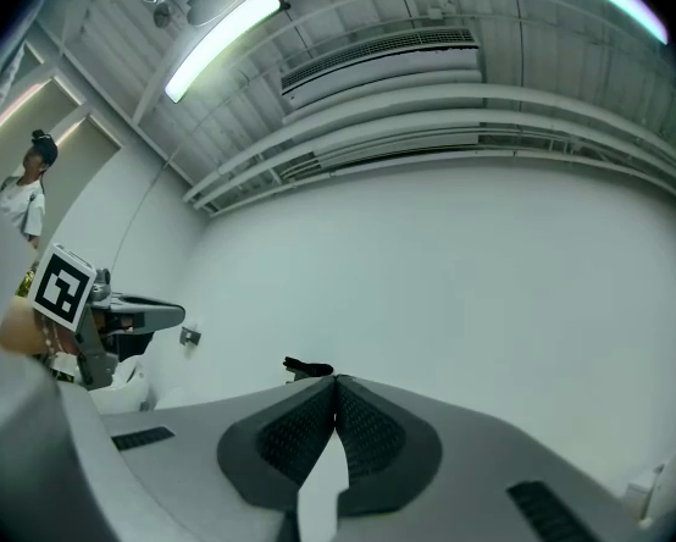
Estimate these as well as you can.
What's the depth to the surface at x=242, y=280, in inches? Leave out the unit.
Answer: 52.5
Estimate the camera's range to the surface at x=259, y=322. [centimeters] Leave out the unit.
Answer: 104.1
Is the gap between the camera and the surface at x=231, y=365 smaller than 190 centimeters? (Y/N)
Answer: Y.
